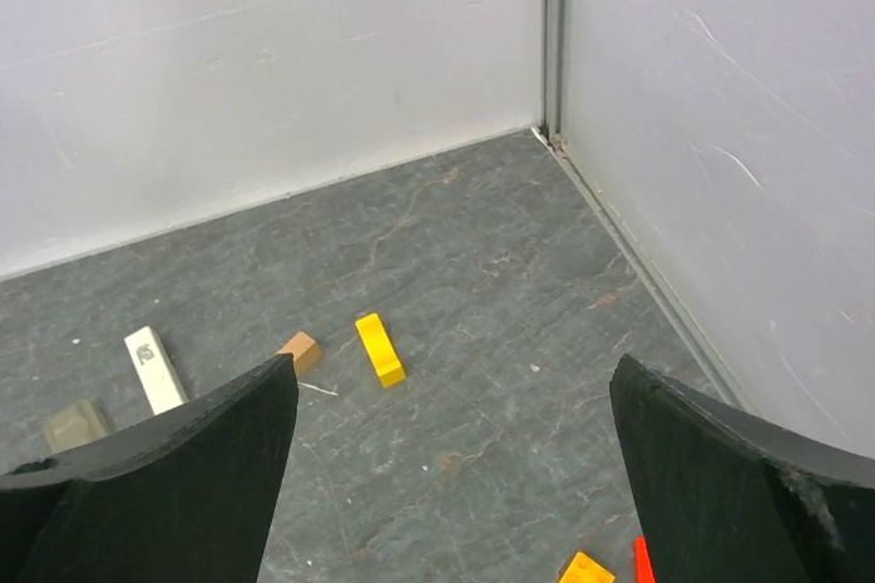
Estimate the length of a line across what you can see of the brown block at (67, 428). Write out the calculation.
Real size ≈ 5.9 cm
Endpoints: (45, 437), (101, 415)
Apparent size = √((101 − 45)² + (437 − 415)²) = 60 px
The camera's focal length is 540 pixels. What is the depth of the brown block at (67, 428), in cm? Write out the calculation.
Depth = focal length × real size ÷ apparent size = 540 × 5.9 ÷ 60 = 53.1 cm
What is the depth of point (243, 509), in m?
0.111
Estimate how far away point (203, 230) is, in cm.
73.0
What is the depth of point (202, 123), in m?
0.674
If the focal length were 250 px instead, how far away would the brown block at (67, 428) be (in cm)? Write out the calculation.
Depth = focal length × real size ÷ apparent size = 250 × 5.9 ÷ 60 = 24.6 cm
